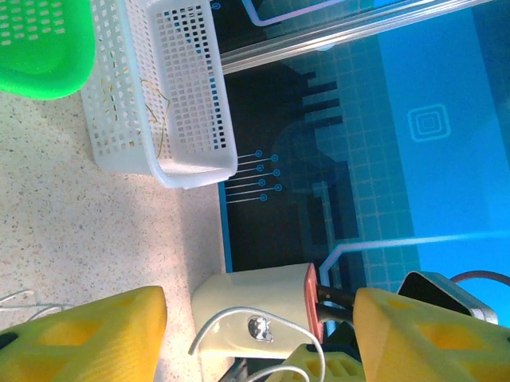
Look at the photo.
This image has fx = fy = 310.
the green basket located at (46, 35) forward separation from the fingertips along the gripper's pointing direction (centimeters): 21
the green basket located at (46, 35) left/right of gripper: left
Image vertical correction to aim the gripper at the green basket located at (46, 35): up
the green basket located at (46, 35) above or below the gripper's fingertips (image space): above
